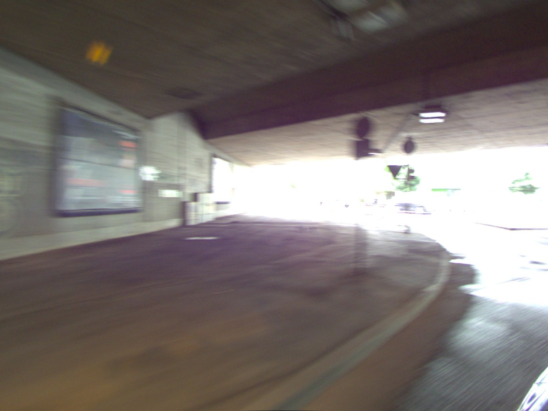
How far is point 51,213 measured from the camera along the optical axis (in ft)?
27.6

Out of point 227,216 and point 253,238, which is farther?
point 227,216

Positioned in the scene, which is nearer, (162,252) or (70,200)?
(162,252)

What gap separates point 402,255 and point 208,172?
13.2 m

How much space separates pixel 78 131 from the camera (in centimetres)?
916

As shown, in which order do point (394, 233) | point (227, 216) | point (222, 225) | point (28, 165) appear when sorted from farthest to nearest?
point (227, 216), point (222, 225), point (394, 233), point (28, 165)

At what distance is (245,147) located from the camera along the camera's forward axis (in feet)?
67.2

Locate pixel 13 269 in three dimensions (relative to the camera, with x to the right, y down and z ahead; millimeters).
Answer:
(-4690, 1110, 6265)

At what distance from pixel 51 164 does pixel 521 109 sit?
14002mm

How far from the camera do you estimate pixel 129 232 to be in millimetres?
11686

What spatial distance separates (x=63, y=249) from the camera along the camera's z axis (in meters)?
8.53

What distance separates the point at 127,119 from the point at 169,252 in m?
5.64

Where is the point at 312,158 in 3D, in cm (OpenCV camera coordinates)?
(279, -327, 2446)

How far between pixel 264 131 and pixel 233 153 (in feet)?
26.1

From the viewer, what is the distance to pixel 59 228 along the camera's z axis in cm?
863

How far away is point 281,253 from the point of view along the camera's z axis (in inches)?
323

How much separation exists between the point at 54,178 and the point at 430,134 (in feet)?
47.2

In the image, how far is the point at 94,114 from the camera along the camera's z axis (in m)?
9.67

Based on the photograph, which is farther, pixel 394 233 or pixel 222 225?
pixel 222 225

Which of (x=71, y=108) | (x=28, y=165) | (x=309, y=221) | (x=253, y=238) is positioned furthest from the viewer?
(x=309, y=221)

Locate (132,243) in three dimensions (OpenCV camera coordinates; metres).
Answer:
(-4.01, 1.03, 9.80)

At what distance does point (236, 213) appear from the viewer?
24463 millimetres

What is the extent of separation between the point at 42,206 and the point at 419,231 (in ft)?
46.3
